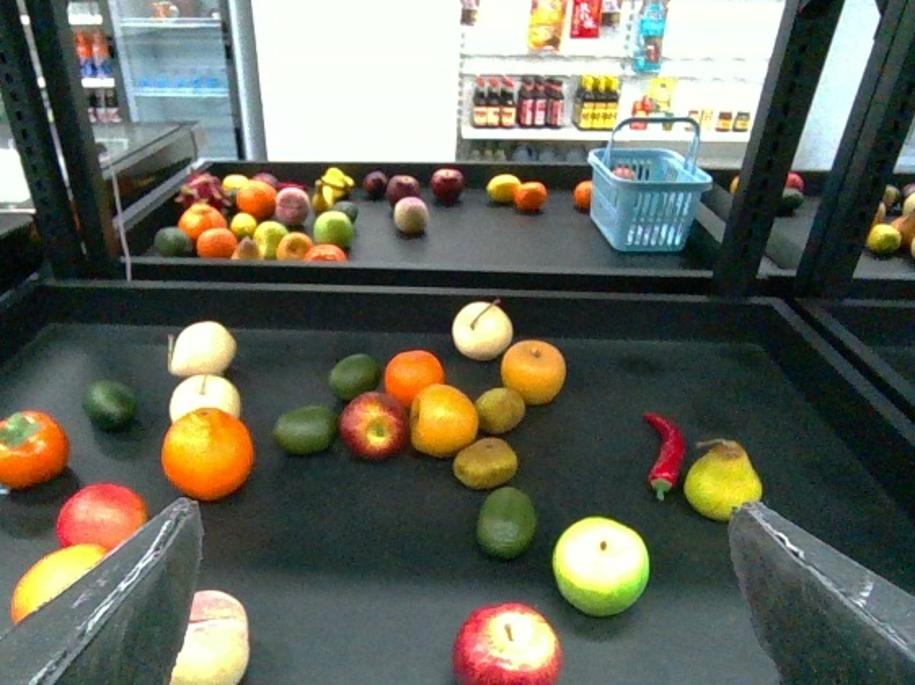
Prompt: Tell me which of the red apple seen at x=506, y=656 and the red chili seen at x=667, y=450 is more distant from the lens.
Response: red chili

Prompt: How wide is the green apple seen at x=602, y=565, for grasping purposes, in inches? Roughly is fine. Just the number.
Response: 3

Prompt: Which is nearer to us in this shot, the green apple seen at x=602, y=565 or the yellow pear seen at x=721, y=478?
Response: green apple

